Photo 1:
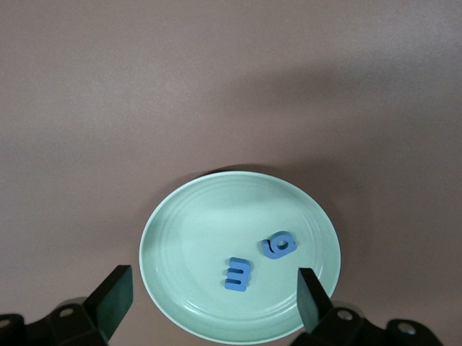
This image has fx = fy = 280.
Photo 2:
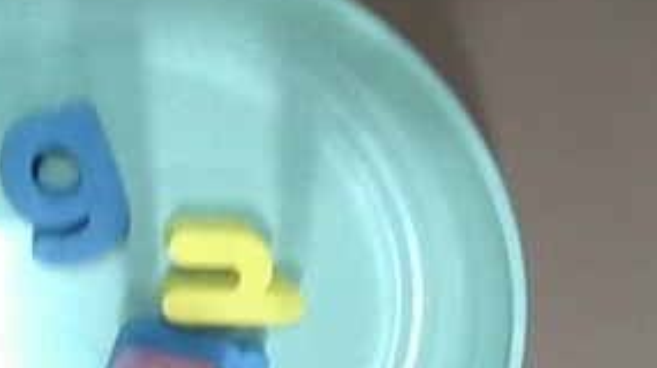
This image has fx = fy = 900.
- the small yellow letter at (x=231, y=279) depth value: 8 inches
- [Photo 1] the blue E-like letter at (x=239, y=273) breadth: 1 inch
